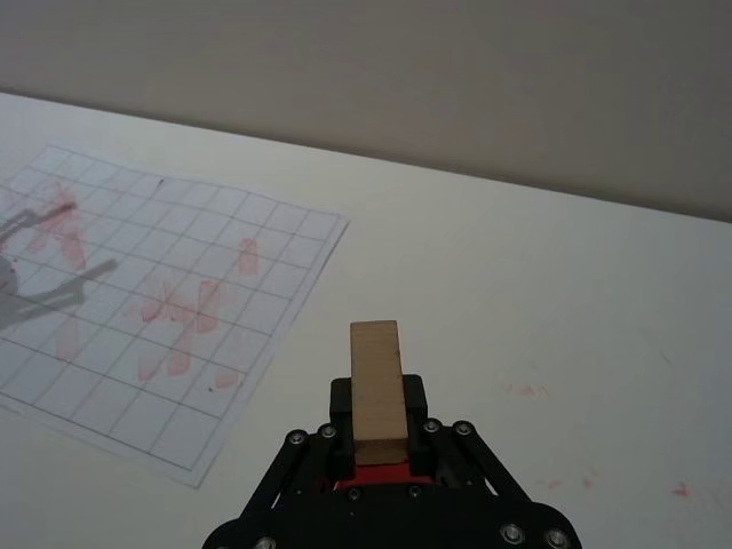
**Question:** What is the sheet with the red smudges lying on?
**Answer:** A white surface

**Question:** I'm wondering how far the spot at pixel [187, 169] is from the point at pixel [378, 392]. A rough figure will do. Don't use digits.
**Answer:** two hundred ninety-six millimetres

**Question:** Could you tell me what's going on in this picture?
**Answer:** A black gripper holds a wooden block over a white surface, where a sheet of grid paper with reddish smudges lies in front of a plain wall.

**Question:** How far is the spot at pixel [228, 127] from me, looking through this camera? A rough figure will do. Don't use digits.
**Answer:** four hundred thirteen millimetres

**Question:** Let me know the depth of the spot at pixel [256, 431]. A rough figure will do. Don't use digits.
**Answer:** two hundred forty-one millimetres

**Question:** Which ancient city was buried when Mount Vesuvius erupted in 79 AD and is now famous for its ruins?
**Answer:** It was Pompeii, though nearby Herculaneum was buried too.

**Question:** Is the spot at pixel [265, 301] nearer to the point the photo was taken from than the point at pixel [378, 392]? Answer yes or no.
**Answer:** no

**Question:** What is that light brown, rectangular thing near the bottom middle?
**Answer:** It's a wooden block.

